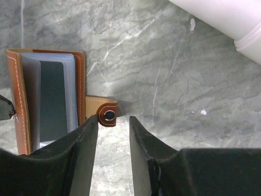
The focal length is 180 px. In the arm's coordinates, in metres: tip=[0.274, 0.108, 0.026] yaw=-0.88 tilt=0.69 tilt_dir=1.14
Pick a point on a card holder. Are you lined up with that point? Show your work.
Card holder: at (17, 93)
Where the gripper would land, going straight down: (117, 114)
Gap right in the image ~ -0.066 m
Gap up in the image ~ 0.024 m
Image right, in the arm's axes = (cos(yaw), sin(yaw)) = (cos(-0.88), sin(-0.88)) = (0.637, -0.771)
Image up, in the arm's axes = (-sin(yaw), cos(yaw)) = (0.771, 0.637)
Move = gap right * image right + gap up * image up = -0.066 * (0.637, -0.771) + 0.024 * (0.771, 0.637) = (-0.024, 0.066) m
New position = tip + move = (0.274, 0.108) + (-0.024, 0.066) = (0.250, 0.174) m
Length of the move = sqrt((-0.024)**2 + 0.066**2) = 0.070 m
Lined up (within 0.02 m)? 0.070 >= 0.02, so no
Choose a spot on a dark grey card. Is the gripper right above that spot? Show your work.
Dark grey card: at (51, 102)
Where the gripper would land, going straight down: (117, 114)
Gap right in the image ~ -0.055 m
Gap up in the image ~ 0.012 m
Image right, in the arm's axes = (cos(yaw), sin(yaw)) = (cos(-0.88), sin(-0.88)) = (0.637, -0.771)
Image up, in the arm's axes = (-sin(yaw), cos(yaw)) = (0.771, 0.637)
Move = gap right * image right + gap up * image up = -0.055 * (0.637, -0.771) + 0.012 * (0.771, 0.637) = (-0.026, 0.050) m
New position = tip + move = (0.274, 0.108) + (-0.026, 0.050) = (0.248, 0.158) m
Length of the move = sqrt((-0.026)**2 + 0.050**2) = 0.056 m
Lined up (within 0.02 m)? 0.056 >= 0.02, so no
